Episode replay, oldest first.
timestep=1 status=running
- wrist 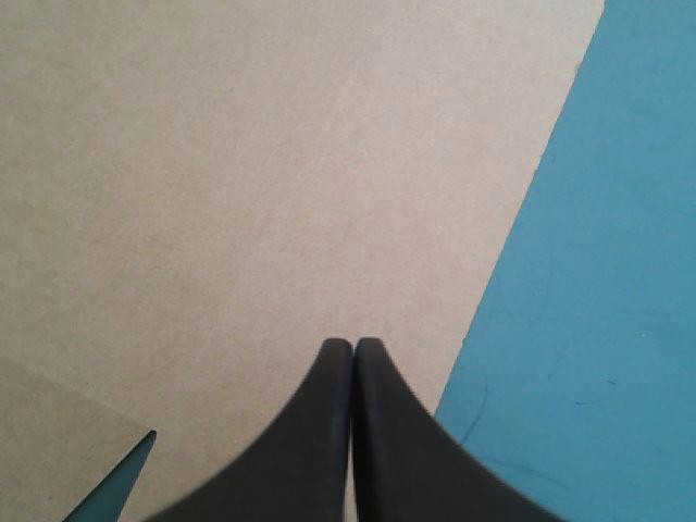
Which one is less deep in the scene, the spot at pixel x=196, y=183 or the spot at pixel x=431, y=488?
The spot at pixel x=431, y=488.
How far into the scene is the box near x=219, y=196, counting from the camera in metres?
Roughly 0.241 meters.
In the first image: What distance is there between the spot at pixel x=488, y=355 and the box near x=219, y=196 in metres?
Roughly 0.138 meters.
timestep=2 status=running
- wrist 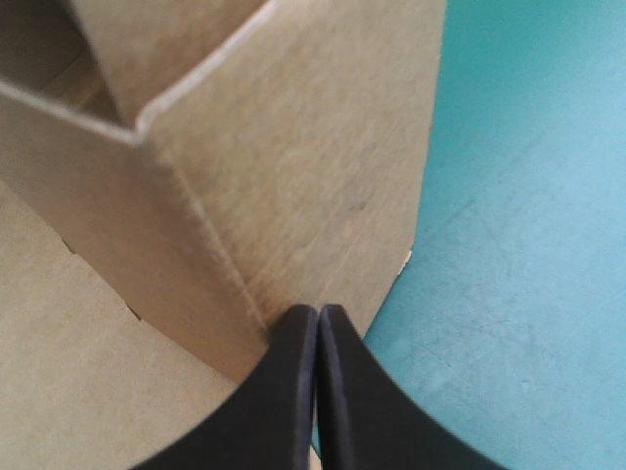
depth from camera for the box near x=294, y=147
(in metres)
Roughly 0.092 meters.
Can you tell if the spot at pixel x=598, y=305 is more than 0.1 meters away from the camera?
Yes.
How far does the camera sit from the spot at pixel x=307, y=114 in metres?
Roughly 0.090 meters.
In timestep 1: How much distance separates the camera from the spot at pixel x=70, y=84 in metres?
Roughly 0.247 meters.
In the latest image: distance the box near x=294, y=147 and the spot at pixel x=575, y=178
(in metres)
Roughly 0.204 meters.
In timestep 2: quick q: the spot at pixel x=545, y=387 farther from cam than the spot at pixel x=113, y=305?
No.
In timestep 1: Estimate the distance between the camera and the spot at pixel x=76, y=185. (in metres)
Roughly 0.237 meters.
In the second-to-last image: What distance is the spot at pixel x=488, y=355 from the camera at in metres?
Roughly 0.234 meters.
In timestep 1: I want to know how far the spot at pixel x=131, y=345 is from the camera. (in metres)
Roughly 0.223 meters.
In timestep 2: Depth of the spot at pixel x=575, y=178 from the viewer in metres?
Roughly 0.245 meters.
